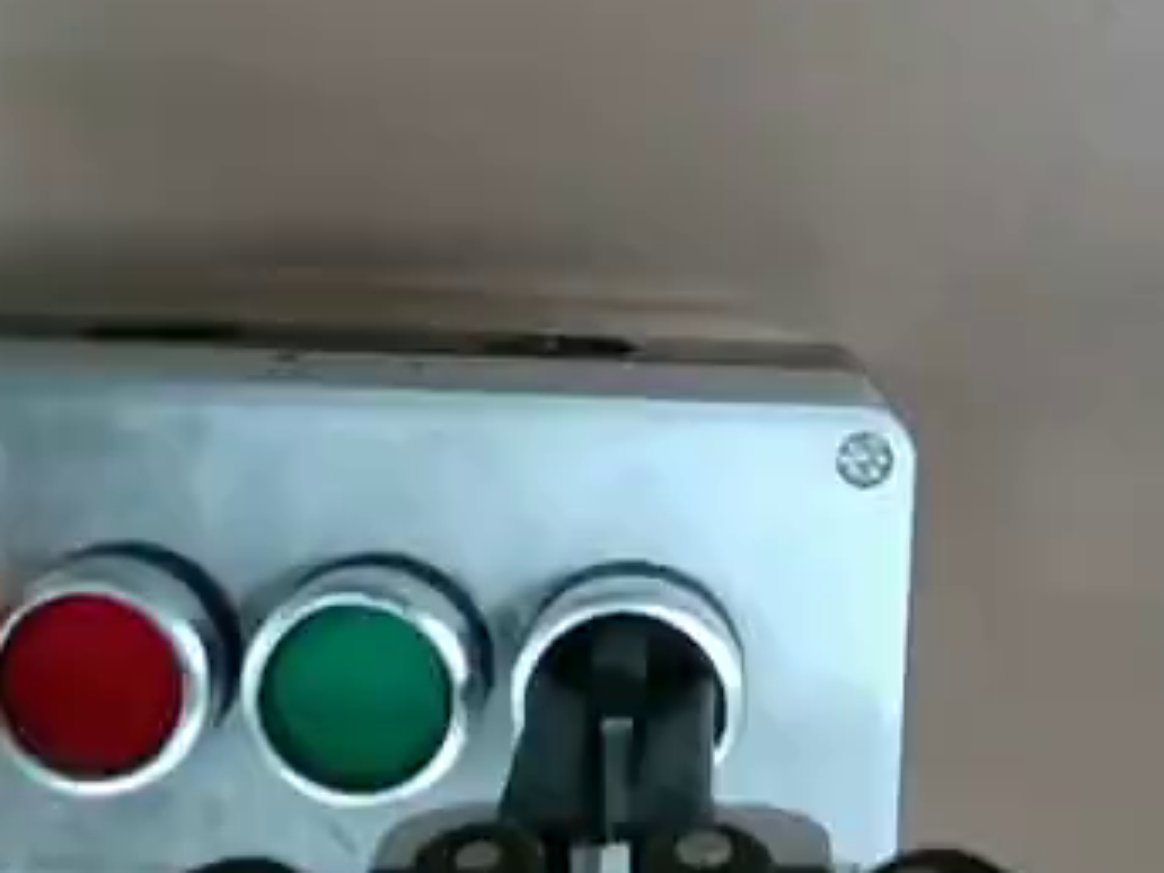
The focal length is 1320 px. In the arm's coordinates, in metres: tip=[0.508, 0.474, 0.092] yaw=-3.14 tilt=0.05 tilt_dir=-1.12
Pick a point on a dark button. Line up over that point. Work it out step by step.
Dark button: at (624, 668)
Going straight down, the gripper lands at: (668, 547)
Offset right in the image ≈ -0.001 m
Offset up in the image ≈ 0.008 m (measured parallel to the ground, though from here the point appears below the landing spot)
Image right, in the arm's axes = (cos(yaw), sin(yaw)) = (cos(-3.14), sin(-3.14)) = (-1.000, -0.002)
Image up, in the arm's axes = (-sin(yaw), cos(yaw)) = (0.002, -1.000)
Move = offset right * image right + offset up * image up = -0.001 * (-1.000, -0.002) + 0.008 * (0.002, -1.000) = (0.001, -0.008) m
New position = tip + move = (0.508, 0.474) + (0.001, -0.008) = (0.509, 0.466) m
Length of the move = sqrt(0.001^2 + (-0.008)^2) = 0.008 m
Lined up before the move (within 0.02 m)? 0.008 < 0.02, so yes
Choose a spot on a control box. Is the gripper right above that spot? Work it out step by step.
Control box: at (265, 624)
Going straight down, the gripper lands at: (668, 547)
Offset right in the image ≈ -0.044 m
Offset up in the image ≈ 0.012 m (measured parallel to the ground, though from here the point appears below the landing spot)
Image right, in the arm's axes = (cos(yaw), sin(yaw)) = (cos(-3.14), sin(-3.14)) = (-1.000, -0.002)
Image up, in the arm's axes = (-sin(yaw), cos(yaw)) = (0.002, -1.000)
Move = offset right * image right + offset up * image up = -0.044 * (-1.000, -0.002) + 0.012 * (0.002, -1.000) = (0.044, -0.012) m
New position = tip + move = (0.508, 0.474) + (0.044, -0.012) = (0.552, 0.462) m
Length of the move = sqrt(0.044^2 + (-0.012)^2) = 0.046 m
Lined up (within 0.02 m)? 0.046 >= 0.02, so no
